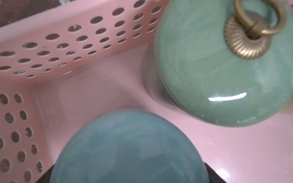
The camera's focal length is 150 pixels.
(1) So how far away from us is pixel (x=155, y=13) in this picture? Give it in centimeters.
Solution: Maybe 11.9 cm.
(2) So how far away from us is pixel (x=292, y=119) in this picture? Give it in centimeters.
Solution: Maybe 18.3 cm.
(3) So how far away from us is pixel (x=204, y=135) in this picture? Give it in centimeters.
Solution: Maybe 17.0 cm.
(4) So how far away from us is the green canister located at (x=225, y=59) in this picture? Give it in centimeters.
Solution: Maybe 7.6 cm.
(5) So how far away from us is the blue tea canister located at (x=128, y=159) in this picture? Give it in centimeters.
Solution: Maybe 7.0 cm.
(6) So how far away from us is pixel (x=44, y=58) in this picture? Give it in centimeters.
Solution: Maybe 11.0 cm.
